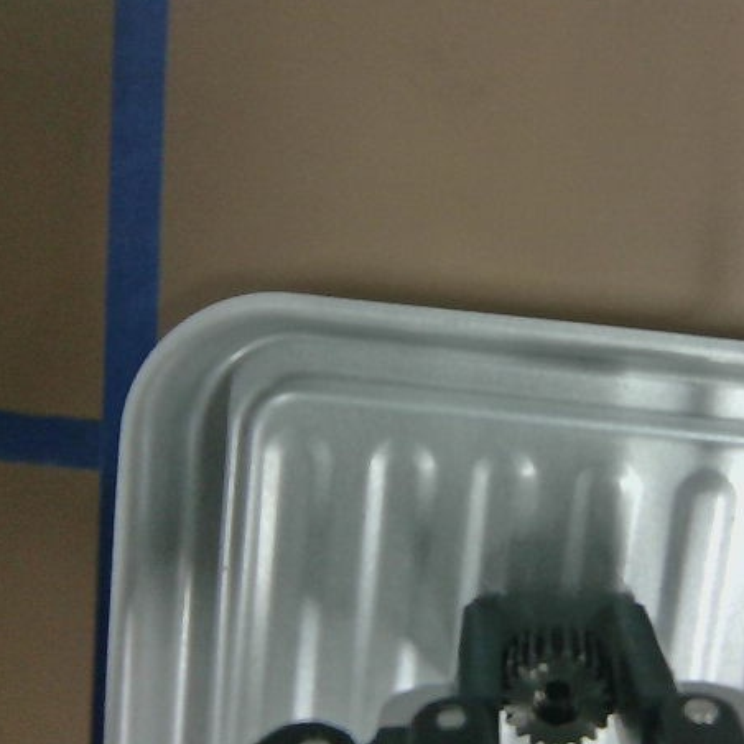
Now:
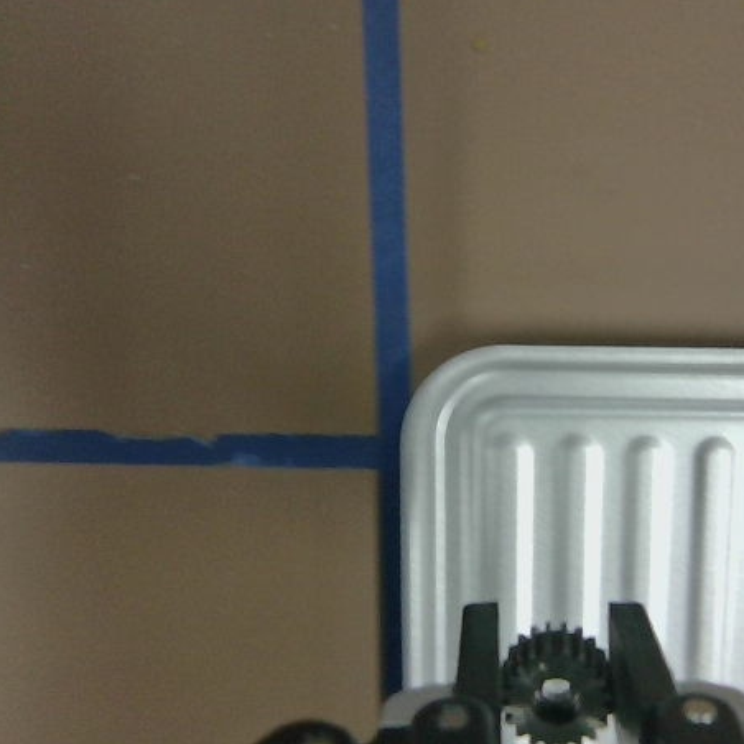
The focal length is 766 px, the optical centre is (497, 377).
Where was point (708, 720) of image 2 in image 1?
on the gripper
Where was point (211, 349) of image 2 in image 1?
out of view
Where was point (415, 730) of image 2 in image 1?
on the gripper
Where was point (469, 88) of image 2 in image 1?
out of view
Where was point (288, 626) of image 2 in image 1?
out of view
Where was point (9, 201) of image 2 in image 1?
out of view
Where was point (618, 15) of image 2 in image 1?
out of view
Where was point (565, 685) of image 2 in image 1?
moved
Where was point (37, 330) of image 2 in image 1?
out of view
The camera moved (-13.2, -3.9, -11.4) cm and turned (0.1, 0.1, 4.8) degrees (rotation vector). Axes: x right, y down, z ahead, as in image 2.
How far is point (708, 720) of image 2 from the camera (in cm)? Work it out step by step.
Same point in image 1: it moves with the camera, so can't triangulate
Depth ≈ 10.9 cm
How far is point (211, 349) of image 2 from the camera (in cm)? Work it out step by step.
Same point in image 1: out of view, so can't triangulate
Depth ≈ 25.5 cm
